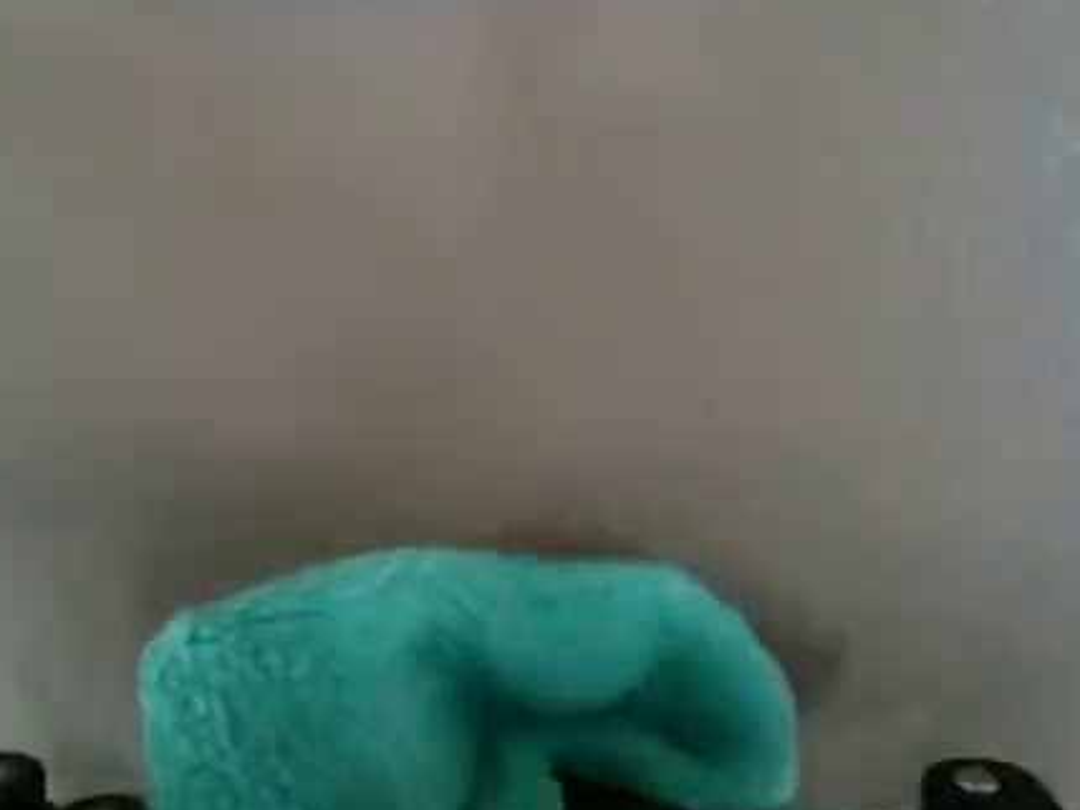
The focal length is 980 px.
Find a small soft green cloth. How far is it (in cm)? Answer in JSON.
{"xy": [362, 720], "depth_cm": 10.4}
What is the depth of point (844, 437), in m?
0.125
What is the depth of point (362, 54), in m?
0.103
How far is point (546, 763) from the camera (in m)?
0.115
